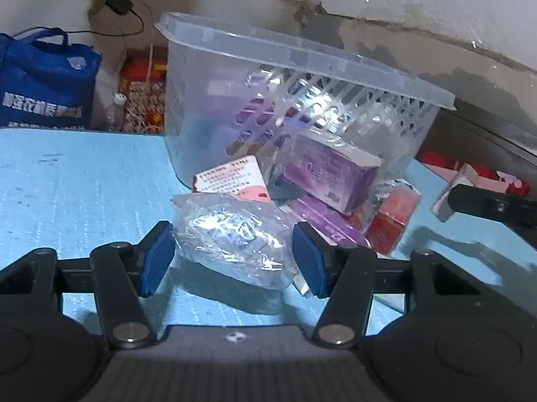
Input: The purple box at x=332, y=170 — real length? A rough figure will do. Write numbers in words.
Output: Six centimetres.
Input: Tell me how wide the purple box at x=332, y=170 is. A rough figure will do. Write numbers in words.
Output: Four centimetres.
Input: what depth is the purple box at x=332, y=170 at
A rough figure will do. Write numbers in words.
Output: Twenty-two centimetres.
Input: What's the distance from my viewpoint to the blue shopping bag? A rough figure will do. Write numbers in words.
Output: Sixty-seven centimetres.
